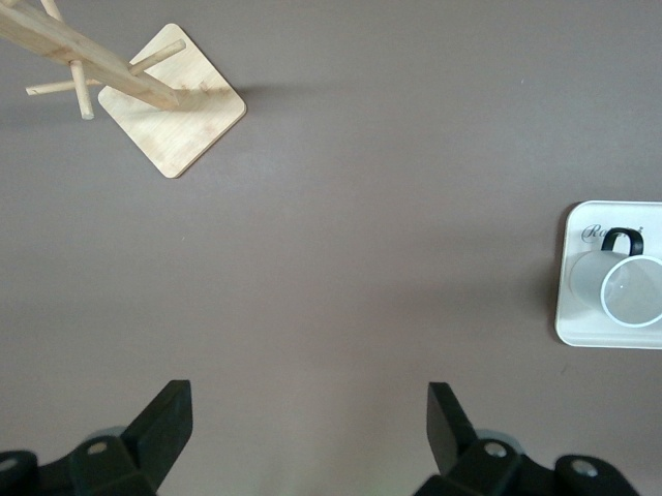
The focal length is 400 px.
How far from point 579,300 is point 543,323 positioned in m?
0.063

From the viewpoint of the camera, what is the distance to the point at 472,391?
631 millimetres

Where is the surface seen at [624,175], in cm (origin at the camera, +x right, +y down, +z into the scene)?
(42.2, -11.2, 57.8)

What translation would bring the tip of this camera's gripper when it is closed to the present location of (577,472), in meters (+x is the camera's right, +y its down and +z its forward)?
(0.069, -0.009, -0.069)

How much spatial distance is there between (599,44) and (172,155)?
0.626 m

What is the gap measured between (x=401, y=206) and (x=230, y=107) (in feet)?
0.942

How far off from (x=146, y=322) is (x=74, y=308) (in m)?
0.118

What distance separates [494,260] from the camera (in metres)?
0.602

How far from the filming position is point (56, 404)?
66.0cm

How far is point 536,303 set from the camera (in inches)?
23.97

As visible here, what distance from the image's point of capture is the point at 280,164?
1.944 ft

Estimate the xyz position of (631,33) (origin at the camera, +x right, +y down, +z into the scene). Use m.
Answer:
(0.410, -0.302, 0.550)

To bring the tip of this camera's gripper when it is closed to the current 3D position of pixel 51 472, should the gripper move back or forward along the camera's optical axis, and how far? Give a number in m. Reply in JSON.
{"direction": "back", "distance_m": 0.061}

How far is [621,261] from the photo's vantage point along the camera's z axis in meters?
0.506

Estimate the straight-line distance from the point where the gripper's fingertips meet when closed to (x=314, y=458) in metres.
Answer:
0.566

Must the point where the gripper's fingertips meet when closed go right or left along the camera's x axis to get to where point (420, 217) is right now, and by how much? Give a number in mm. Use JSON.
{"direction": "right", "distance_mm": 138}

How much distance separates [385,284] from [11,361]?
0.621 metres

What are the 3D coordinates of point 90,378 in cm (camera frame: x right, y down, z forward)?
(-40.0, 20.8, 65.2)

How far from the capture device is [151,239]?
0.616 m

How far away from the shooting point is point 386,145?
58.3cm

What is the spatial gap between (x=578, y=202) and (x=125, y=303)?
2.326 ft

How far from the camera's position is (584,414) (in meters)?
0.630

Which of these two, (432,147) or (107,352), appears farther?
(107,352)

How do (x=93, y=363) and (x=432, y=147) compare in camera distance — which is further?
(x=93, y=363)
